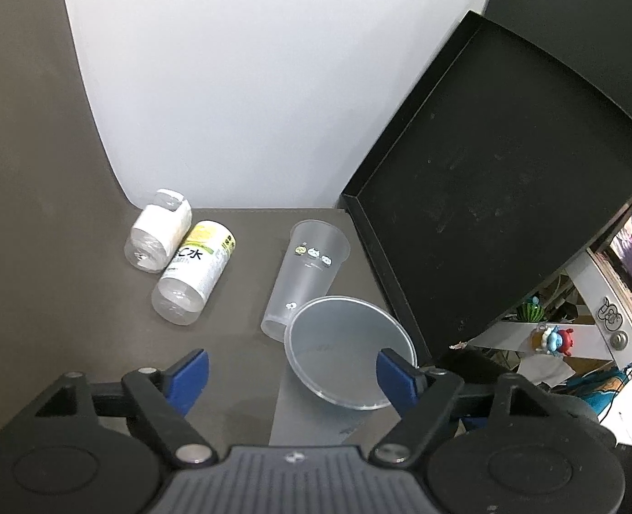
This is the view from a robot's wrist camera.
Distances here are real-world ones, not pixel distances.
The spot at pixel (502, 267) and the spot at pixel (47, 313) are 0.47 meters apart.
For the spot at pixel (170, 242) versus the spot at pixel (47, 313), the deeper object is the spot at pixel (170, 242).
Behind the spot at pixel (497, 505), at a greater camera distance, sits the spot at pixel (140, 209), by 0.44 meters.
As the crow flies, the spot at pixel (170, 242) to the spot at pixel (497, 505) is 0.41 meters.
The distance between the lens and the spot at pixel (502, 267) is 0.37 meters.
Seen from the camera, the spot at pixel (475, 257) lies at a depth of 0.41 meters.
The photo places the spot at pixel (190, 61) at a depth of 0.37 meters.
